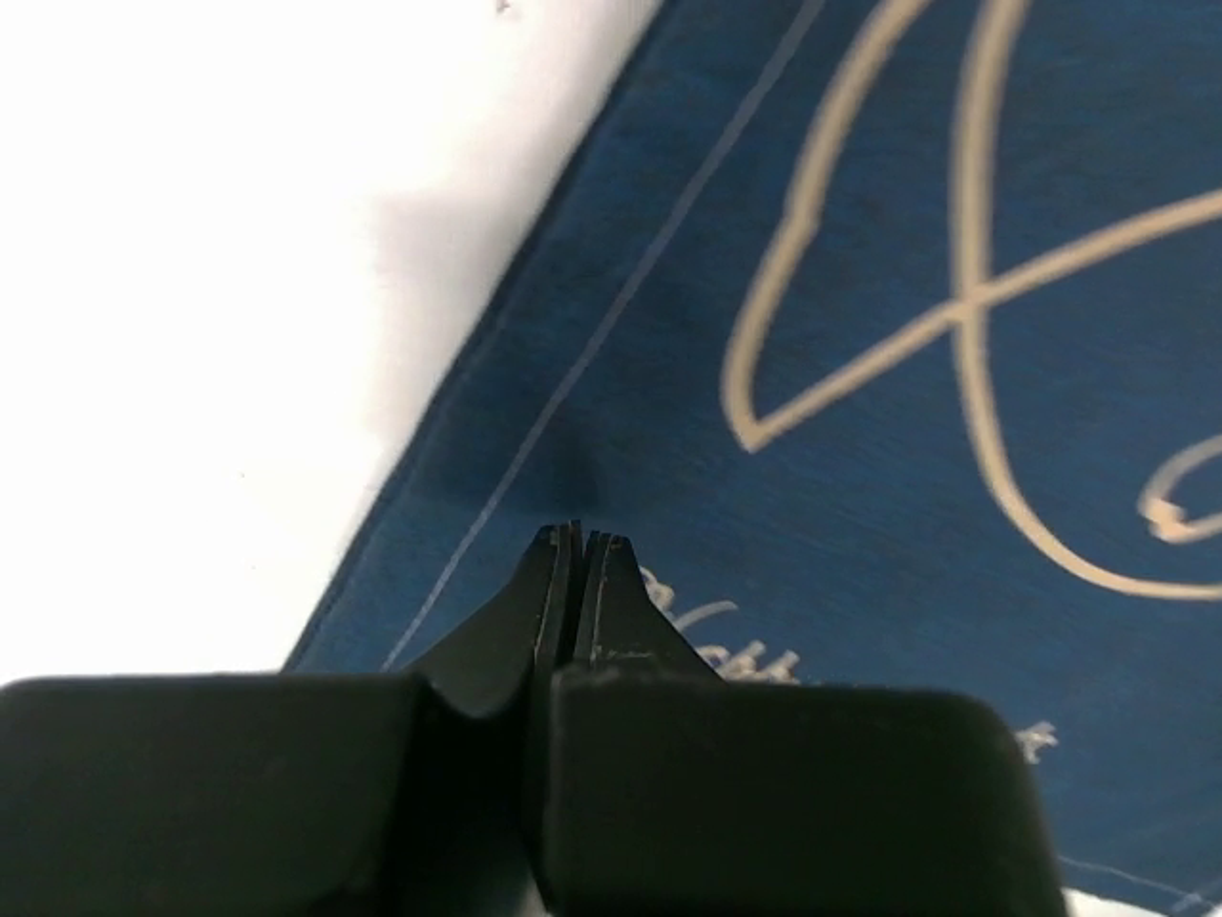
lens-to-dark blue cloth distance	169mm
